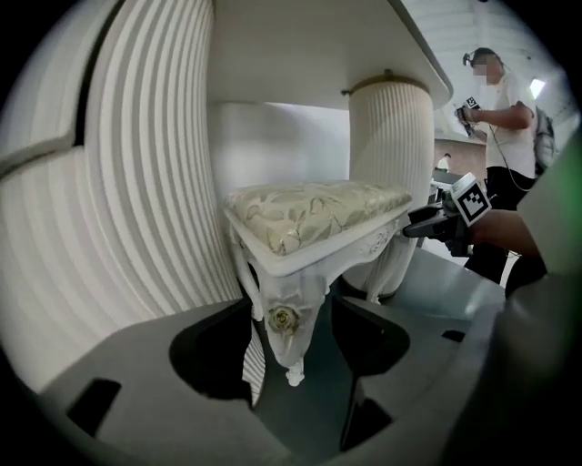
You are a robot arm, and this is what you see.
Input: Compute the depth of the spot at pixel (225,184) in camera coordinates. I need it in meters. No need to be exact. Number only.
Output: 0.48
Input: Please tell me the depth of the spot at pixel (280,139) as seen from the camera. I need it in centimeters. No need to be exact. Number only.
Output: 52
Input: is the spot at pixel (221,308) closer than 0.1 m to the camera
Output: Yes.
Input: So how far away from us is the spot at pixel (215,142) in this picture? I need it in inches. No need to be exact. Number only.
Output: 16
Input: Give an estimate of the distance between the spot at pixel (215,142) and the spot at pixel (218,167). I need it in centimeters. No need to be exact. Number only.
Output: 9
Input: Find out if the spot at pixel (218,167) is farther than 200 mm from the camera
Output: Yes.
